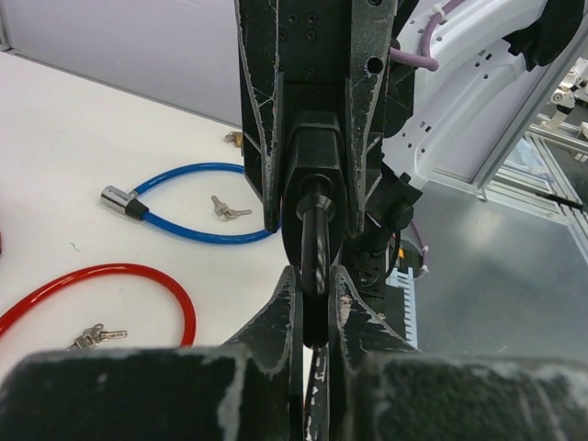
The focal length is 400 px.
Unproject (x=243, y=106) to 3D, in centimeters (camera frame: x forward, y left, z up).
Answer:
(21.2, 2.6, 6.0)

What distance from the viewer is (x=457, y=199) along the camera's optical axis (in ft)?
2.561

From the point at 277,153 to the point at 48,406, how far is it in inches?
5.68

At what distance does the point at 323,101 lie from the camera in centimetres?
20.5

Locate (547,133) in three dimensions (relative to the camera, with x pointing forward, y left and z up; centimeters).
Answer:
(114.5, -76.8, 26.4)

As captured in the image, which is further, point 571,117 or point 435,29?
point 571,117

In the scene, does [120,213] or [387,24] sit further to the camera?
[120,213]

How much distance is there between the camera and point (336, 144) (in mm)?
163

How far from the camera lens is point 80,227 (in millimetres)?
515

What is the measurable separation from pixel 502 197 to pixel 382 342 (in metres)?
0.878

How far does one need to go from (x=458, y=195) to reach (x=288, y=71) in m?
0.677

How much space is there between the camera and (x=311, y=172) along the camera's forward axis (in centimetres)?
15.1

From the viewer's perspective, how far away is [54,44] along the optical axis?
81.9cm

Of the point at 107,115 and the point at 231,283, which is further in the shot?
the point at 107,115

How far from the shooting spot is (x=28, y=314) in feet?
1.378

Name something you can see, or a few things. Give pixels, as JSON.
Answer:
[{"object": "black cable lock", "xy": [315, 253]}]

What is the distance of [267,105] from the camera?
0.181 metres

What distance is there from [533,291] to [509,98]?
35.8cm
